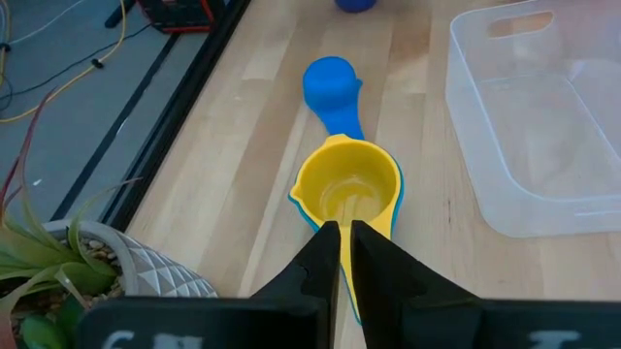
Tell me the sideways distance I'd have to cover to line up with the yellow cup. 0.019 m right, roughly.
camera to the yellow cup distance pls 0.276 m, roughly.
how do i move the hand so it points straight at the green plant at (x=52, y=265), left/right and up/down Adjust 0.132 m left and 0.032 m down.
